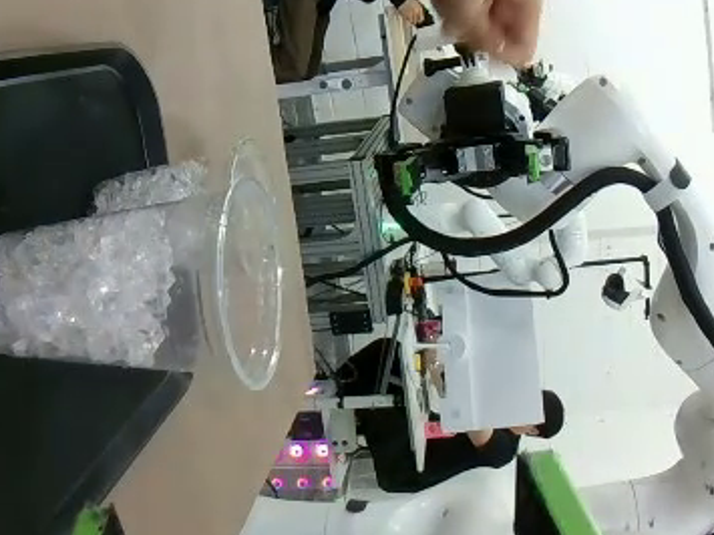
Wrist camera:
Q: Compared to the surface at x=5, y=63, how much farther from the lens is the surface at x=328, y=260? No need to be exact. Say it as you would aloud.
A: Eight feet
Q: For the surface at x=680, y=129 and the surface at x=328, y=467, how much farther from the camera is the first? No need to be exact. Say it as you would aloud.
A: Three feet
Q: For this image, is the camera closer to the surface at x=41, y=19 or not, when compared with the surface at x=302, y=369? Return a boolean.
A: True
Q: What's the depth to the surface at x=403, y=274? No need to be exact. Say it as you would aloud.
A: Nine feet
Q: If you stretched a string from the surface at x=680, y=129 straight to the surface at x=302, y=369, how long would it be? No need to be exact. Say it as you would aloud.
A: Twelve feet
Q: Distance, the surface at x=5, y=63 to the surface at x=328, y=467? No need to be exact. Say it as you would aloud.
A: Nine feet
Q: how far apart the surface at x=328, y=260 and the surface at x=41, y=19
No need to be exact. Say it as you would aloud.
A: Eight feet
